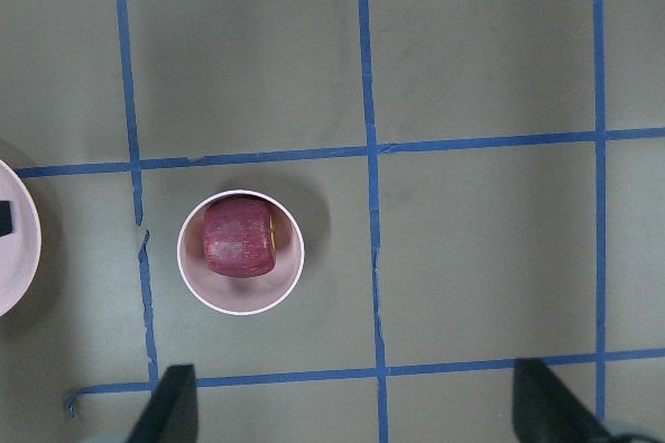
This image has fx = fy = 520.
Q: If we only count the gripper's forward direction, how far is the bowl located at [227, 294] from the fingertips in centimeters? A rough figure will do.
A: 35 centimetres
Q: Could you tell me how far to the left or right the bowl located at [227, 294] is from the fingers in centimeters? A rough figure will do.
A: left 10 centimetres
